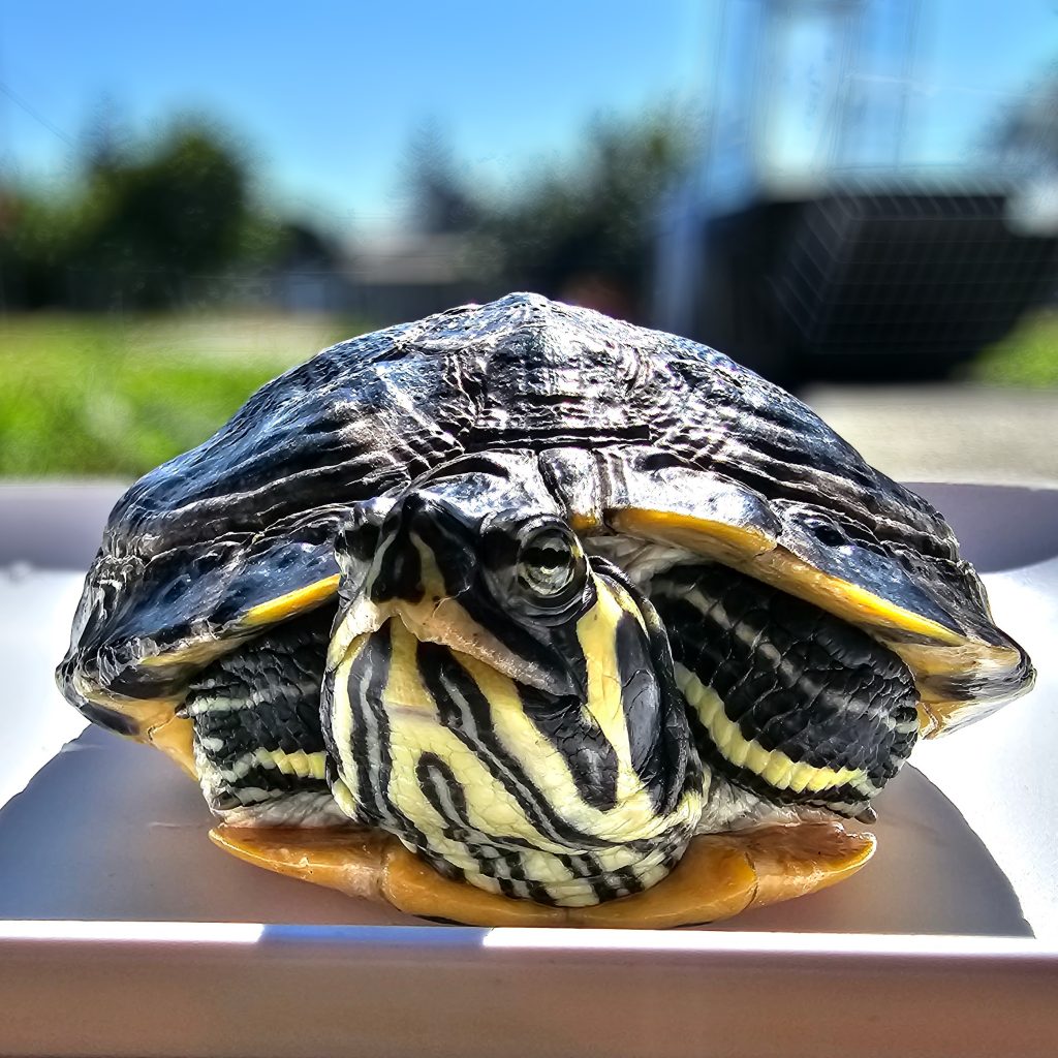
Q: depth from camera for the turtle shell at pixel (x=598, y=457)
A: about 20.5 cm
